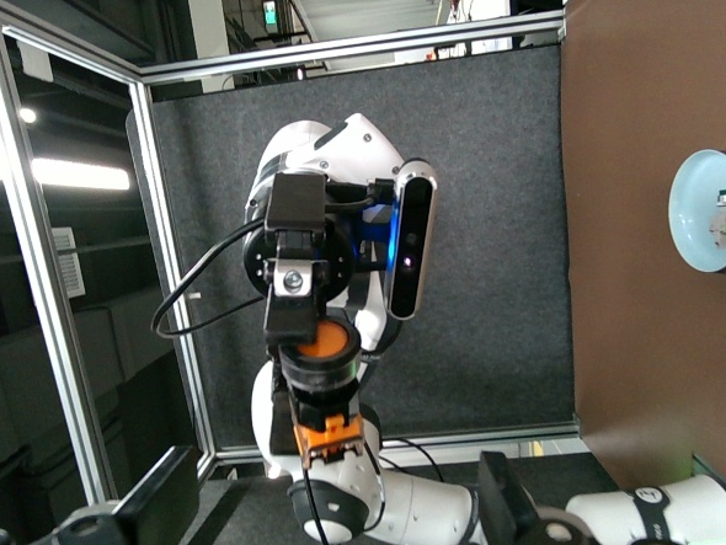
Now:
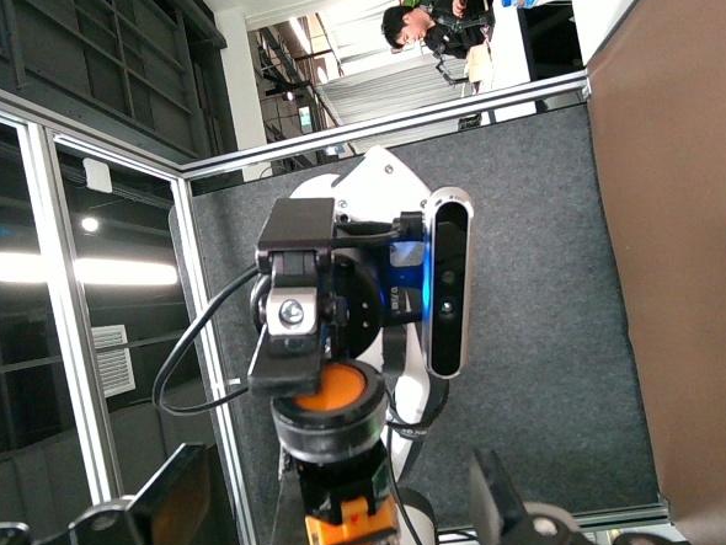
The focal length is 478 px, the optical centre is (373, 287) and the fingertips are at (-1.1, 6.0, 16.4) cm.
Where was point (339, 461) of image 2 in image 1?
[326, 391]
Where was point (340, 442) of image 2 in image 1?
[329, 379]
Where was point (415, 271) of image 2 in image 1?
[383, 227]
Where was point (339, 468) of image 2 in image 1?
[325, 395]
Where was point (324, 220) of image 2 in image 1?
[317, 201]
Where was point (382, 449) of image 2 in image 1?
[356, 383]
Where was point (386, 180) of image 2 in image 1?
[364, 147]
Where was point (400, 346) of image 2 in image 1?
[363, 285]
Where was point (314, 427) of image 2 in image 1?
[310, 368]
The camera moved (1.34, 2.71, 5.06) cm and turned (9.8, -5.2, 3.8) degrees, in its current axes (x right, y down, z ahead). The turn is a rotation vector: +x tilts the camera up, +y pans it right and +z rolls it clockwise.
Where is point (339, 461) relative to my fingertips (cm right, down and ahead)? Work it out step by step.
Match in image 1: (326, 391)
Lens distortion: small
Without the rotation = (326, 391) rotated by (-9.8, 5.2, -3.8) degrees = (378, 482)
Parallax in x = 378 - 339 = 39 px
Pixels from centre = 378 - 373 = 5 px
Depth = (focal length * move right - pixels from centre * move ahead) / parallax = (478 * 1.34 - 5 * 5.06) / 39 = (640.52 - 25.3) / 39 = 615.22 / 39 = 15.8 cm
Right of the camera = (x - centre x) * depth / focal length = (339 - 373) * 15.8 / 478 = -1.1 cm
Down from the camera = (y - centre y) * depth / focal length = (461 - 287) * 15.8 / 478 = 5.8 cm
Offset = (right, down, depth) - fingertips = (-1.1, 5.8, 15.8) - (-1.1, 6.0, 16.4) = (0.0, -0.2, -0.6) cm
Between the fingers? yes
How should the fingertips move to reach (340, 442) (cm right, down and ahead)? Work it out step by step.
Match in image 1: (329, 379)
Lens distortion: small
Without the rotation = (329, 379) rotated by (-9.8, 5.2, -3.8) degrees = (381, 468)
Parallax in x = 381 - 340 = 41 px
Pixels from centre = 381 - 373 = 8 px
Depth = (focal length * move right - pixels from centre * move ahead) / parallax = (478 * 1.34 - 8 * 5.06) / 41 = (640.52 - 40.48) / 41 = 600.04 / 41 = 14.6 cm
Right of the camera = (x - centre x) * depth / focal length = (340 - 373) * 14.6 / 478 = -1.0 cm
Down from the camera = (y - centre y) * depth / focal length = (442 - 287) * 14.6 / 478 = 4.7 cm
Offset = (right, down, depth) - fingertips = (-1.0, 4.7, 14.6) - (-1.1, 6.0, 16.4) = (0.1, -1.3, -1.8) cm
Between the fingers? maybe
